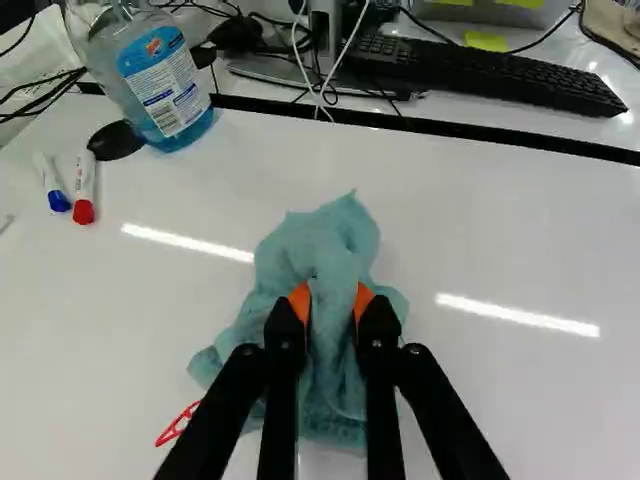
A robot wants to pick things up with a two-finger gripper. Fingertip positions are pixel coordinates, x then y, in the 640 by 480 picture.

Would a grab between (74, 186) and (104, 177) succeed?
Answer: Yes

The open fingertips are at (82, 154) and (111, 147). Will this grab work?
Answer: No

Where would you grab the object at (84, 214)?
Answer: [[74, 189], [103, 180]]

